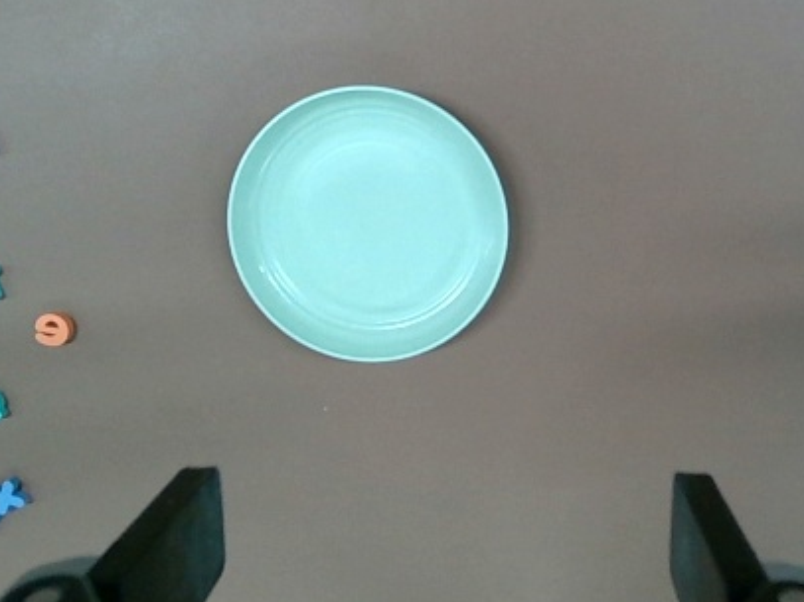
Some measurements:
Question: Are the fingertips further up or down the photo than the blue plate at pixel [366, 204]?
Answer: down

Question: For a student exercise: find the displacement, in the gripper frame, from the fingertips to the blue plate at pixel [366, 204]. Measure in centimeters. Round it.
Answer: left by 9, then up by 2, then forward by 40

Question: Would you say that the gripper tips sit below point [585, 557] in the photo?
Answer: no

